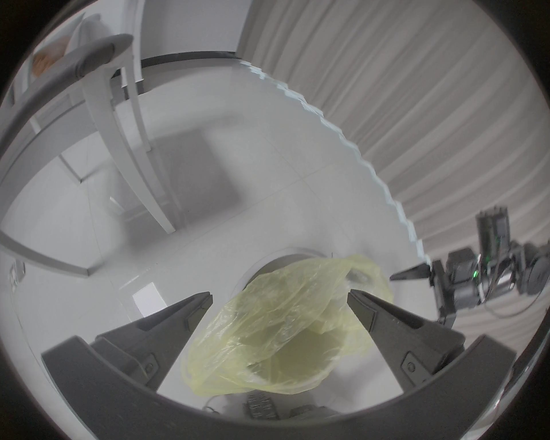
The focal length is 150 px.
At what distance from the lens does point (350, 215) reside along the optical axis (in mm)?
689

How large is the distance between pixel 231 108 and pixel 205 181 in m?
0.553

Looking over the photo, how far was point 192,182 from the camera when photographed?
0.468 m

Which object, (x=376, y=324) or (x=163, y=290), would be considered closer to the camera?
(x=376, y=324)

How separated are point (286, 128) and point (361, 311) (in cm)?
94.1

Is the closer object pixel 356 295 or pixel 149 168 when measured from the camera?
pixel 356 295

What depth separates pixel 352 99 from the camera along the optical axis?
0.806 metres

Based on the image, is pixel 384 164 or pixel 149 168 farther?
pixel 384 164

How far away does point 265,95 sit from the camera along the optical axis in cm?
91.6

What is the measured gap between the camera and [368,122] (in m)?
0.826

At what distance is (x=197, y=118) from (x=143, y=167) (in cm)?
37.1

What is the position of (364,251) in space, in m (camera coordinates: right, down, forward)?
(0.433, 0.148, 0.638)

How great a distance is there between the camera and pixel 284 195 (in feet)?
1.919

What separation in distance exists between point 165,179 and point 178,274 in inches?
12.74

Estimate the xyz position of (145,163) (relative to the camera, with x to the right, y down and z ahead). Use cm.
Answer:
(-48.0, -21.3, 42.6)

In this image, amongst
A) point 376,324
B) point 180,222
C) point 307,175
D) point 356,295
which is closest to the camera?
point 376,324

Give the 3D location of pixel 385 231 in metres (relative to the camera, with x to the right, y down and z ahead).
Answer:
(0.667, 0.071, 0.765)

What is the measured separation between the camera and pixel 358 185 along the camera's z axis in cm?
82.8

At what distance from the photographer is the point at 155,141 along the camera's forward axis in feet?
1.541

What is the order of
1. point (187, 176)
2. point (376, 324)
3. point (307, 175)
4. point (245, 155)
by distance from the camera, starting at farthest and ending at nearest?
1. point (307, 175)
2. point (245, 155)
3. point (187, 176)
4. point (376, 324)

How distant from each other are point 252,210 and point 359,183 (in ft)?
2.360

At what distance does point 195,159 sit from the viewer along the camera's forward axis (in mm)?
506

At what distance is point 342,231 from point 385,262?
1.142ft
